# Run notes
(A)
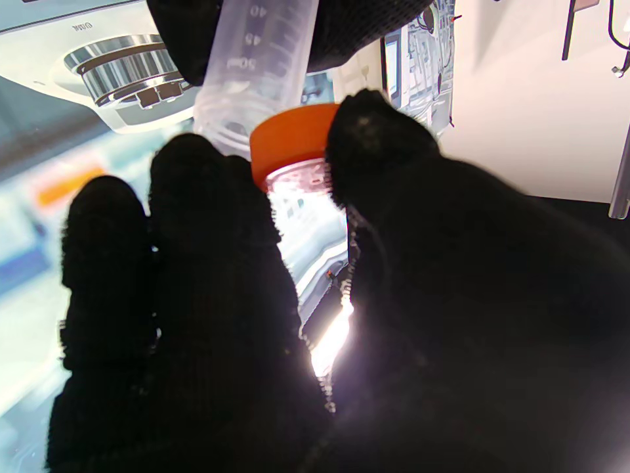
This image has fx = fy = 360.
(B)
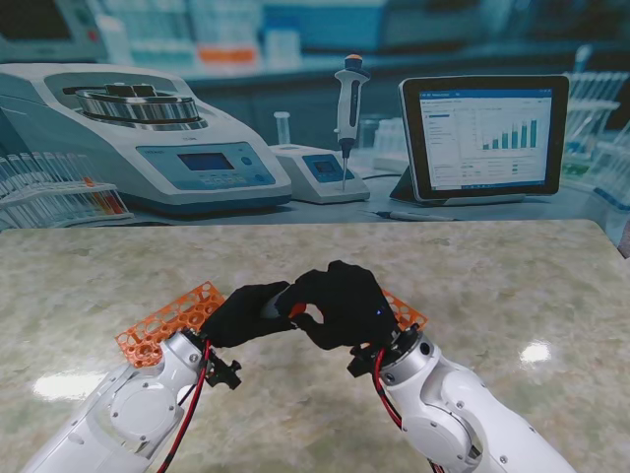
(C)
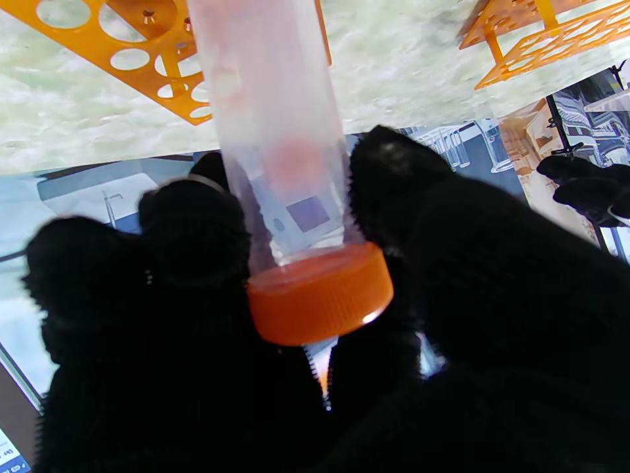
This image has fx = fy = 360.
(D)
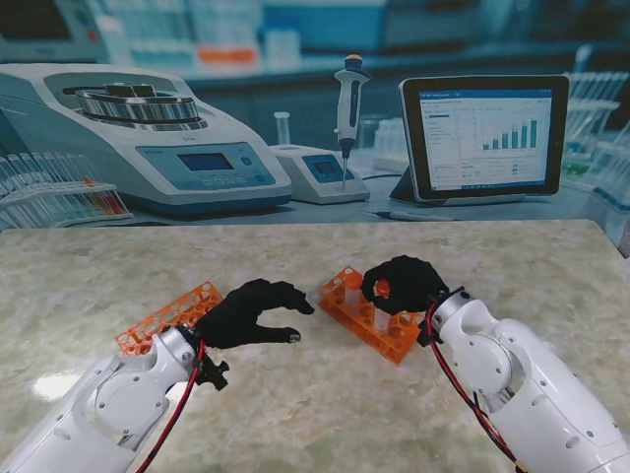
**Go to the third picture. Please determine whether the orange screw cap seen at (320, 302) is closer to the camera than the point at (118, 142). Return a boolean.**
True

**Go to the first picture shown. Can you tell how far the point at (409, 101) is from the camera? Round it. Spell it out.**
Two hundred five centimetres

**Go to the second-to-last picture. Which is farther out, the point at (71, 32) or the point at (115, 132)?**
The point at (115, 132)

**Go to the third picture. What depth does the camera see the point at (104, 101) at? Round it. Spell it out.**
Twenty-six centimetres

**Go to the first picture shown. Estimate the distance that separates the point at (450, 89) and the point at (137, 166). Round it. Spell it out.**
Two hundred ninety-two centimetres

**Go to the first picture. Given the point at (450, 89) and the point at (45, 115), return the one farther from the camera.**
The point at (450, 89)

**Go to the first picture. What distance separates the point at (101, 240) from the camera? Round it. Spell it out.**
Eight centimetres

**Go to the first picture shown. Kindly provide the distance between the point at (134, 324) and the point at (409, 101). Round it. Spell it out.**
Two hundred eighteen centimetres

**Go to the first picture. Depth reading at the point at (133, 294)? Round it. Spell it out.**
Nine centimetres

